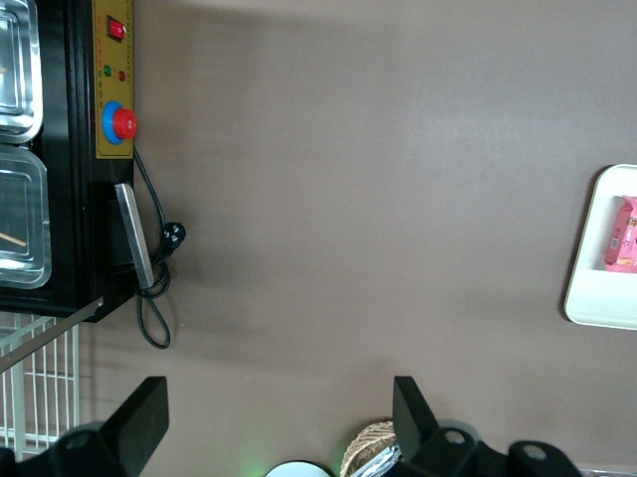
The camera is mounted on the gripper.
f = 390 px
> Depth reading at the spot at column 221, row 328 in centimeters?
66.3
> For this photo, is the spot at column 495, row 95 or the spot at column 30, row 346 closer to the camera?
spot at column 30, row 346
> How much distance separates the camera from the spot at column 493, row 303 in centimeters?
63.0
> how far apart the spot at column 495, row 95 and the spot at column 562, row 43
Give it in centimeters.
11.2
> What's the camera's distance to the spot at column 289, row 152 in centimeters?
59.1
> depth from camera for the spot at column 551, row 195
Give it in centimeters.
58.7
